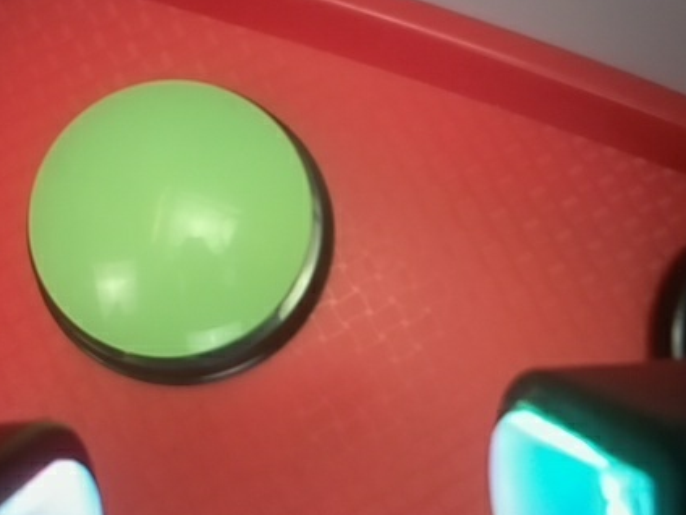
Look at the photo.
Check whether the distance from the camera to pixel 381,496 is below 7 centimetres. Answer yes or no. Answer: No
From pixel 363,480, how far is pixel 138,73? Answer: 15.0 centimetres
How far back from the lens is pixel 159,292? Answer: 13.1 centimetres
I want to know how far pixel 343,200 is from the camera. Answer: 17.6 centimetres
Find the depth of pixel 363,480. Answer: 16.5 centimetres
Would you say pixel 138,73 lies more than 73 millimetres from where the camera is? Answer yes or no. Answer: Yes
